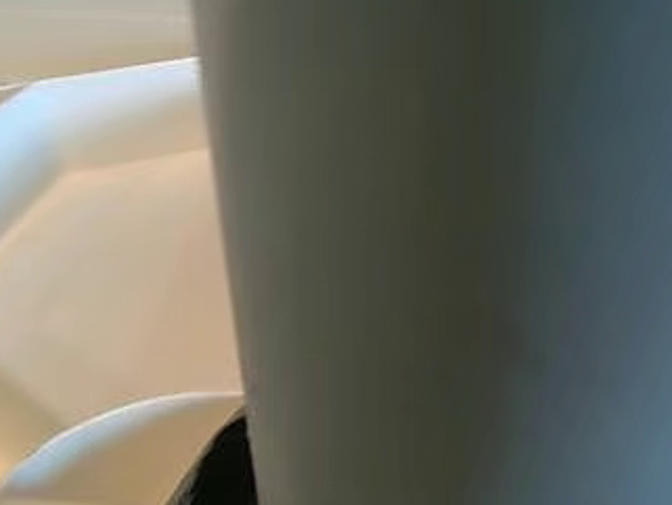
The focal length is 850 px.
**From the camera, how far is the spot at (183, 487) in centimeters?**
It's roughly 7.1 cm from the lens.

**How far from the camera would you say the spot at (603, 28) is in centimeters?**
3.8 cm from the camera.

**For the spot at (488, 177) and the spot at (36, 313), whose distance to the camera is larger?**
My answer is the spot at (36, 313).

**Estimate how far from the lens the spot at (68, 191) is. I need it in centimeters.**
Somewhere near 26.6 cm.

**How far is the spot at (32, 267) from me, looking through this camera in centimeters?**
Around 22.6 cm.

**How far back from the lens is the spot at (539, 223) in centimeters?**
The spot at (539, 223) sits about 4.2 cm away.

